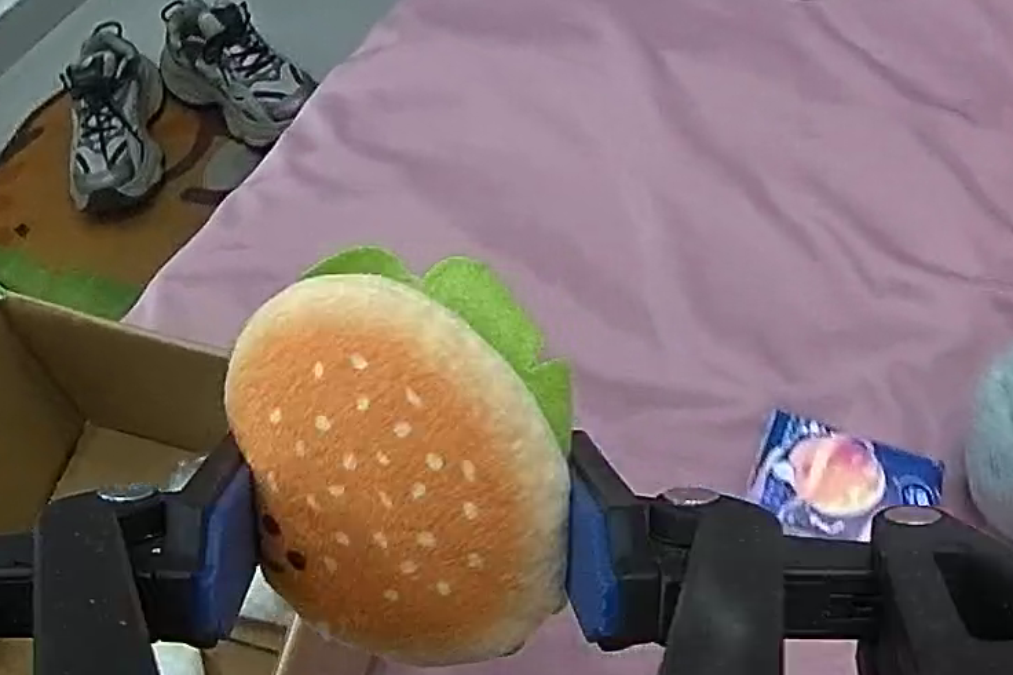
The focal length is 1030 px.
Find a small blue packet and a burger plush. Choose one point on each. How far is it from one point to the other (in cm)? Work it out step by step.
Small blue packet: pixel (820, 475), depth ≈ 33.8 cm
Burger plush: pixel (399, 413), depth ≈ 11.3 cm
Gap across the image ≈ 16.6 cm
Depth gap = 33.8 - 11.3 = 22.5 cm
Distance = √(gap across the image² + depth gap²) = √(16.6² + 22.5²) = 28.0 cm
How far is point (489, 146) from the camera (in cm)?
49.2
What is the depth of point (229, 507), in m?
0.108
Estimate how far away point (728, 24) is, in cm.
50.9
